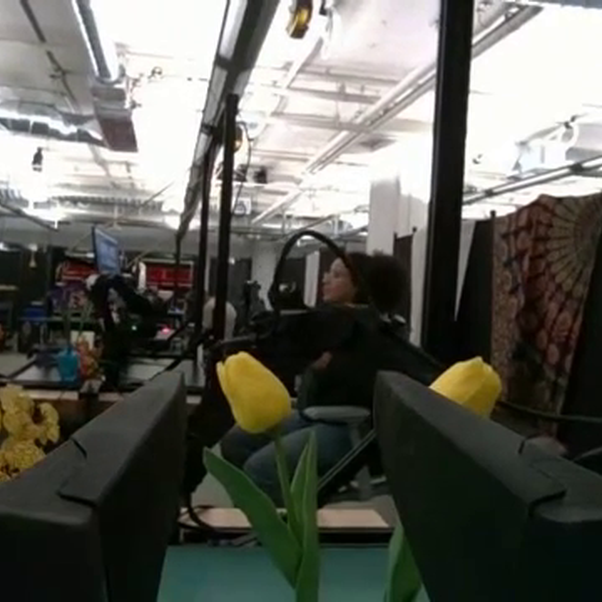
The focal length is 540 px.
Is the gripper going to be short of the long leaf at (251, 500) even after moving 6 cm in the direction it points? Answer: Yes
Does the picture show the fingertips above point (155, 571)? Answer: Yes.
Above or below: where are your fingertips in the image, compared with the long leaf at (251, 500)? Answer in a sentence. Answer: In the image, the fingertips are above the long leaf at (251, 500).
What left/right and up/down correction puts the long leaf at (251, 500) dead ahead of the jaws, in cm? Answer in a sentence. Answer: In the wrist camera view, aligning the jaws with the long leaf at (251, 500) takes a move of 0.3 cm to the left and 13.7 cm down.
